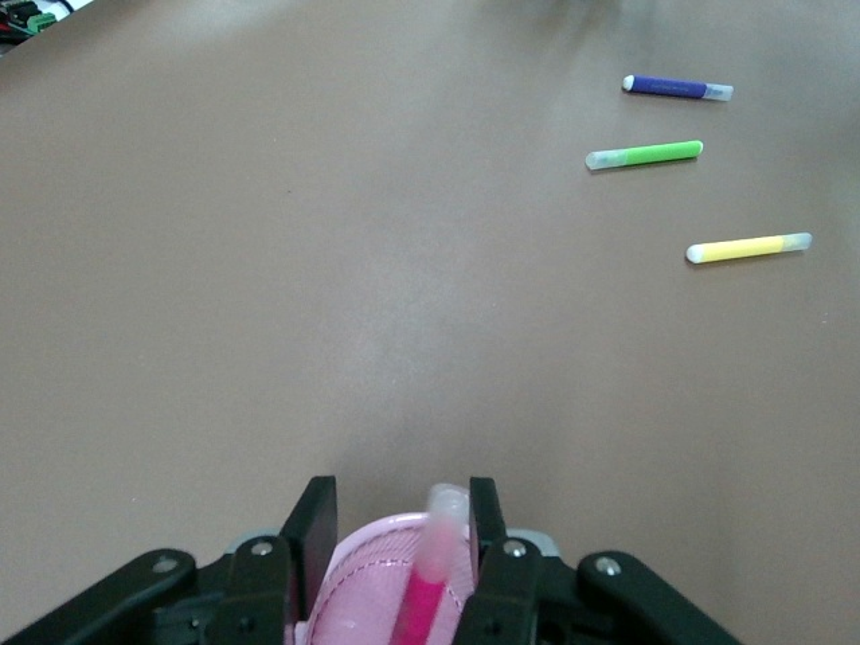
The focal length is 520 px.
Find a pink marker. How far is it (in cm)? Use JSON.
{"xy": [446, 524], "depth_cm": 19.6}
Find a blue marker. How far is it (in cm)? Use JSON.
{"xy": [634, 83], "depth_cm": 55.5}
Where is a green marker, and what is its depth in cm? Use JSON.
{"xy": [601, 160], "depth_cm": 47.7}
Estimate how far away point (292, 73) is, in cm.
47.5
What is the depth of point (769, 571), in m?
0.313
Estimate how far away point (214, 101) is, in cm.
43.8
